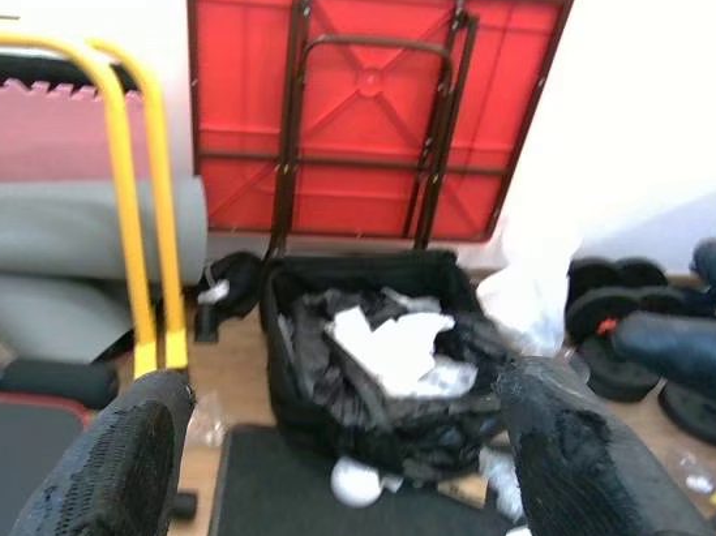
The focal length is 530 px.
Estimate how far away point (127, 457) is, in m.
0.072
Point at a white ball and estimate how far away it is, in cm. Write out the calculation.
Location: (356, 479)
Edges: (331, 475), (379, 495)
Span in the image = sqrt((379 - 331)^2 + (495 - 475)^2) = 52 px
Actual span ≈ 10.2 cm
Depth = focal length * actual span / span in the image = 530 * 10.2 / 52 = 104.0 cm
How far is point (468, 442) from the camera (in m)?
1.081
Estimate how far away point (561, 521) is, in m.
0.077
